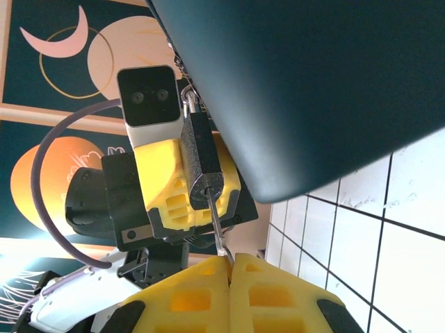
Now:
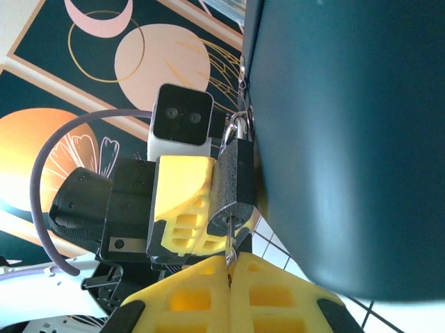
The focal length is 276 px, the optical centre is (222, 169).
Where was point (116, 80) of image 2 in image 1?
[98, 91]
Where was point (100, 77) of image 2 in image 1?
[83, 94]
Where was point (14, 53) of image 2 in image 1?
[3, 101]
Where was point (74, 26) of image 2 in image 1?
[42, 55]
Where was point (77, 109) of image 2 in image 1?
[75, 131]
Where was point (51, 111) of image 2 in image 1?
[56, 141]
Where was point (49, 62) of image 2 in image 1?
[35, 98]
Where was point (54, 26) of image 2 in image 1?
[25, 63]
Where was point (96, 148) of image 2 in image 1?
hidden
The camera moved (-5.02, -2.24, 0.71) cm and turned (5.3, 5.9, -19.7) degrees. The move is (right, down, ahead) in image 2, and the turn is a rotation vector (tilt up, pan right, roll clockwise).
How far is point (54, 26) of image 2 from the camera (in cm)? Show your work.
Match in image 1: (25, 63)
Lens distortion: small
Corrected for the turn = (25, 63) rotated by (-5.3, -5.9, 19.7) degrees = (35, 18)
Shift in x = 35 − 54 = -19 px
Pixels from centre = 35 − 222 = -187 px
Depth = (focal length × move right − pixels from centre × move ahead) ÷ shift = (276 × (-5.02) − (-187) × 0.71) ÷ (-19) = (-1385.52 − (-132.77)) ÷ (-19) = -1252.75 ÷ (-19) = 65.9 cm
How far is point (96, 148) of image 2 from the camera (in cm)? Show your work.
Match in image 1: hidden, so can't triangulate
Depth by eye ≈ 69.2 cm
